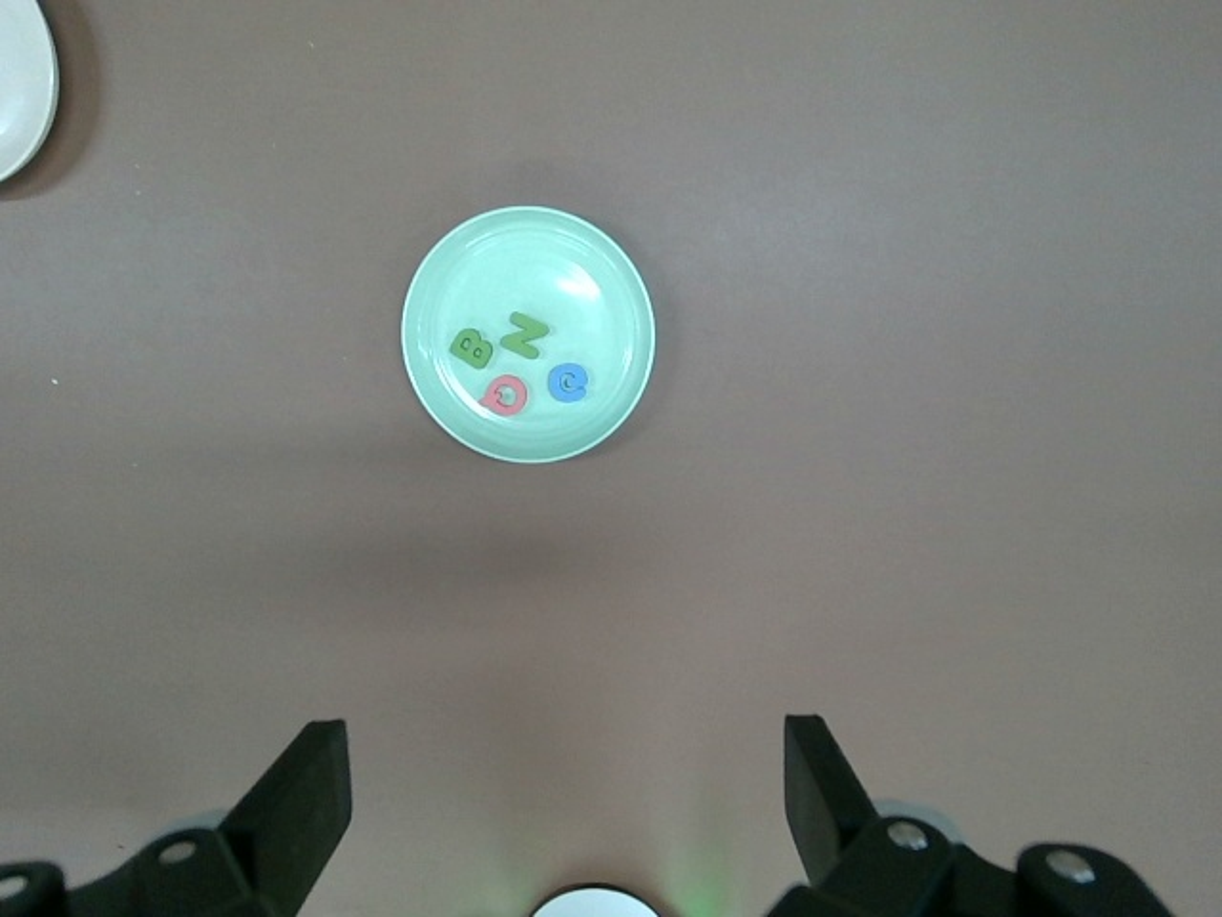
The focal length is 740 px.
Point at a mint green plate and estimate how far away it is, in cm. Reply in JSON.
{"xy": [527, 316], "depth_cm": 59.4}
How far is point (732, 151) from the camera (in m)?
0.568
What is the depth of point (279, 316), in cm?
60.3
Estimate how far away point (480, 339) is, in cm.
59.7
